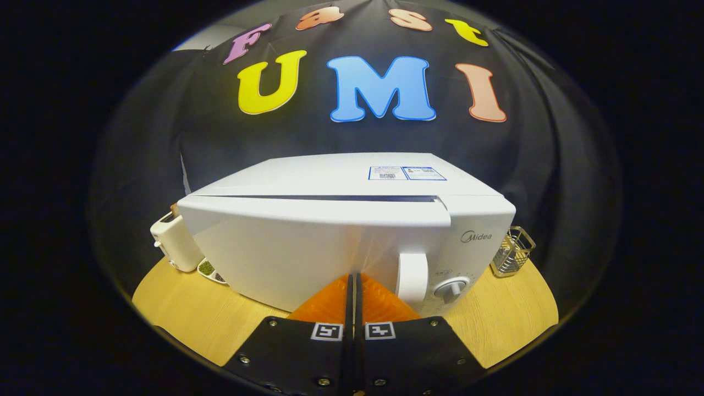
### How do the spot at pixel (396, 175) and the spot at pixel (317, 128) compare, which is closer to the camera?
The spot at pixel (396, 175).

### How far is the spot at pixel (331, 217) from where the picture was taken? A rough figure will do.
12 cm.

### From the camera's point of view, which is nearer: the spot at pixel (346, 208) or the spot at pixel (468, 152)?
The spot at pixel (346, 208).

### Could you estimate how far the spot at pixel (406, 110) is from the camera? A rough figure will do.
48 cm.

